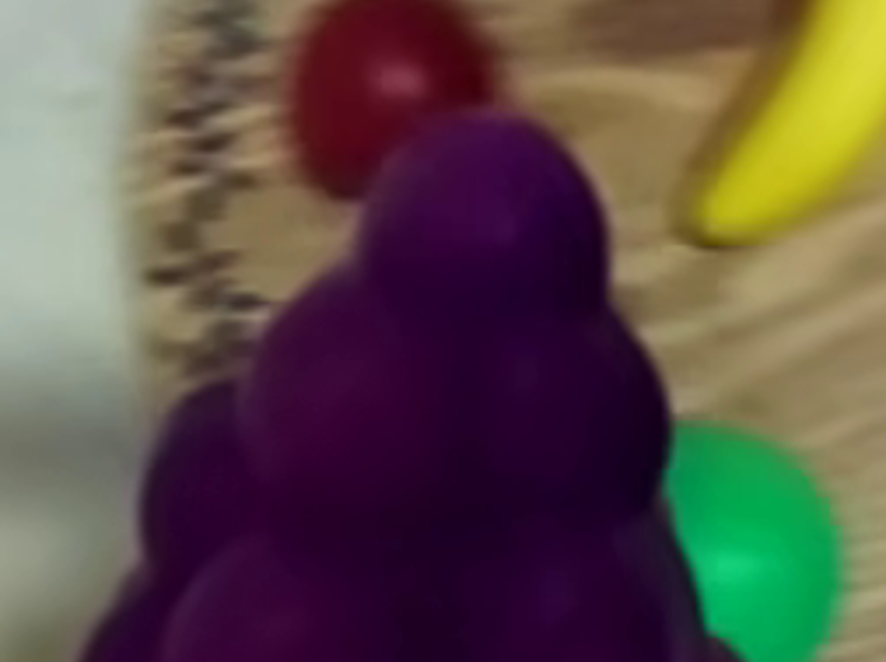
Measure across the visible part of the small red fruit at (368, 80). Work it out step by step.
Actual size ≈ 4.8 cm
Endpoints: (292, 136), (464, 10)
Apparent size = √((464 - 292)² + (136 - 10)²) = 213 px
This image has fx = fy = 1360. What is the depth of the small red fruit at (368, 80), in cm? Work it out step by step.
Depth = focal length × actual size / apparent size = 1360 × 4.8 / 213 = 30.6 cm
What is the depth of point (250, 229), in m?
0.337
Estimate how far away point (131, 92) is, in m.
0.345
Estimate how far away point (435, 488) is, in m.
0.098
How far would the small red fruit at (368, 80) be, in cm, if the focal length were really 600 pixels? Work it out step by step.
Depth = focal length × actual size / apparent size = 600 × 4.8 / 213 = 13.5 cm
